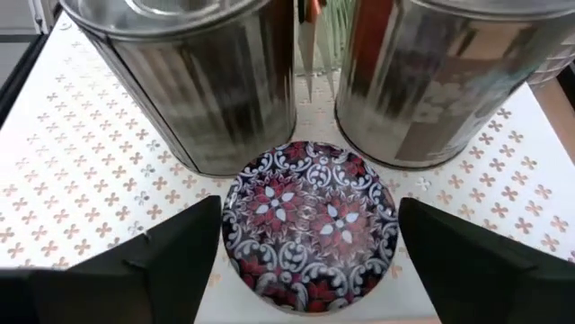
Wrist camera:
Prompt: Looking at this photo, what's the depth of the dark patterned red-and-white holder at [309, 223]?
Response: 91 mm.

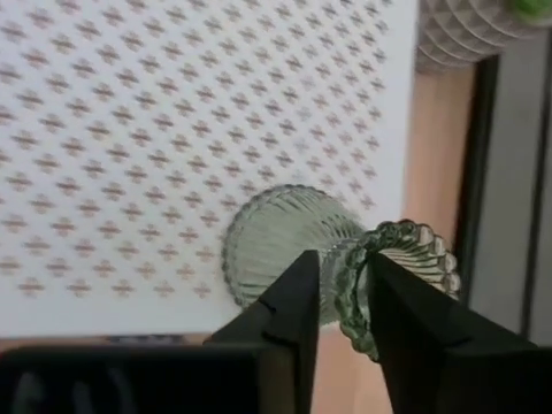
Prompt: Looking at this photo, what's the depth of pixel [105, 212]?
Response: 159 mm.

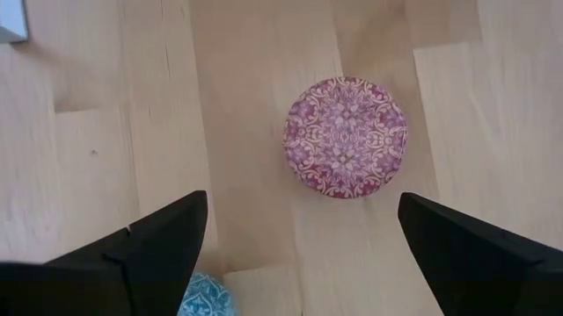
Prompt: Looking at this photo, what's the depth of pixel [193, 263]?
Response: 93 mm.

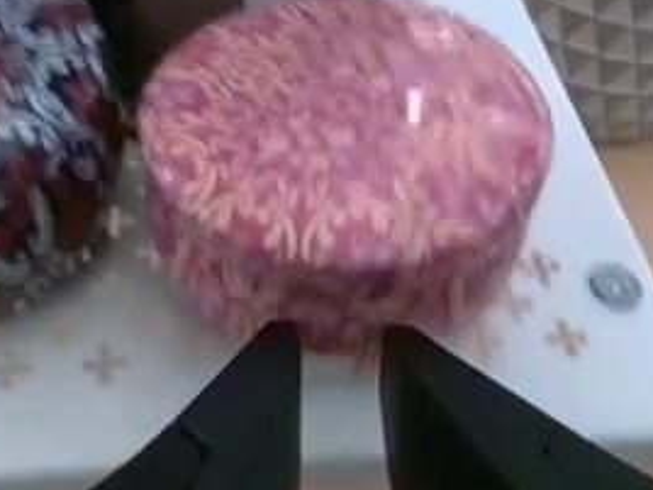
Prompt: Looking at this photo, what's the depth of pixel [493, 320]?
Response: 144 mm.

